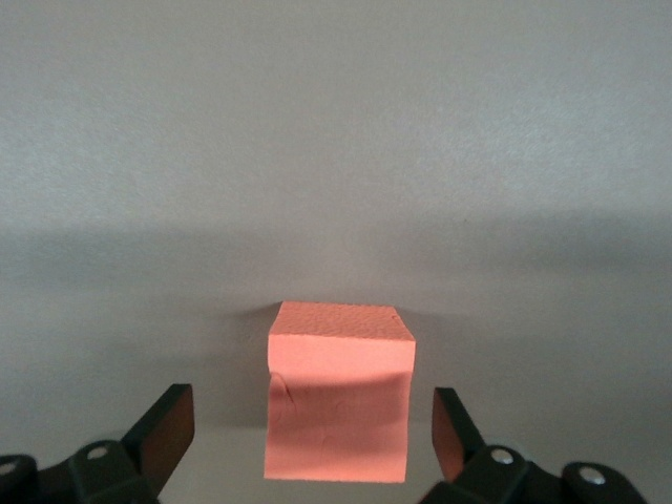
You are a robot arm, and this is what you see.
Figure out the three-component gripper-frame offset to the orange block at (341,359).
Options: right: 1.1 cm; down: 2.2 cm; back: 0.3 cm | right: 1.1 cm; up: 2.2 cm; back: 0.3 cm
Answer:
right: 1.1 cm; up: 2.2 cm; back: 0.3 cm
